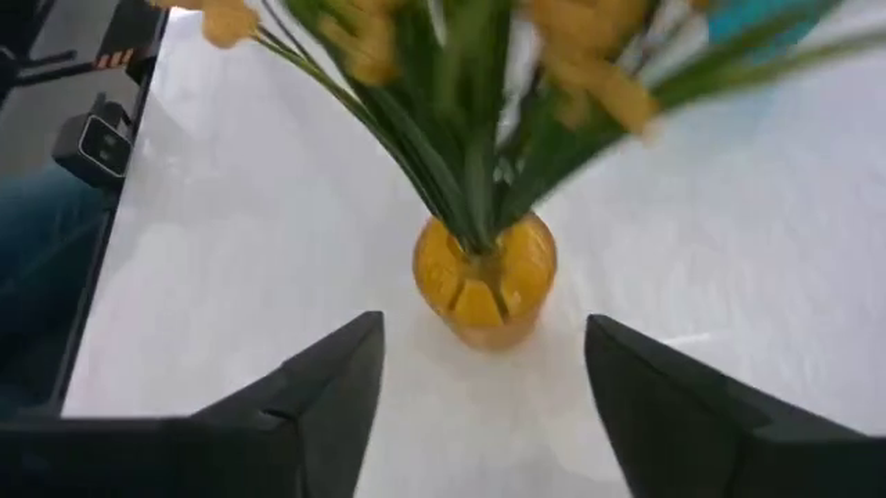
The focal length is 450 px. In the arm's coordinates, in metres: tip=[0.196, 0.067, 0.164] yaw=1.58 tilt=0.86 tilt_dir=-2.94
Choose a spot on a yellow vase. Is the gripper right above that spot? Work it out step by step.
Yellow vase: at (485, 291)
Going straight down, the gripper lands at: (528, 417)
Offset right in the picture ≈ -0.011 m
Offset up in the picture ≈ 0.042 m
Picture right, in the arm's axes = (cos(yaw), sin(yaw)) = (cos(1.58), sin(1.58)) = (-0.009, 1.000)
Picture up, in the arm's axes = (-sin(yaw), cos(yaw)) = (-1.000, -0.009)
Move = offset right × picture right + offset up × picture up = -0.011 × (-0.009, 1.000) + 0.042 × (-1.000, -0.009) = (-0.042, -0.011) m
Target = tip + move = (0.196, 0.067) + (-0.042, -0.011) = (0.154, 0.056) m
Distance to move = √((-0.042)² + (-0.011)²) = 0.043 m
Lined up (within 0.02 m)? 0.043 ≥ 0.02, so no
